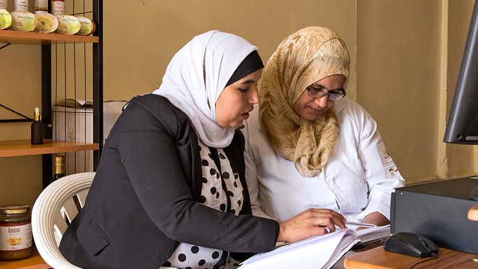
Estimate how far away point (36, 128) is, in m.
1.821
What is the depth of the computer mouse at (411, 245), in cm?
87.7
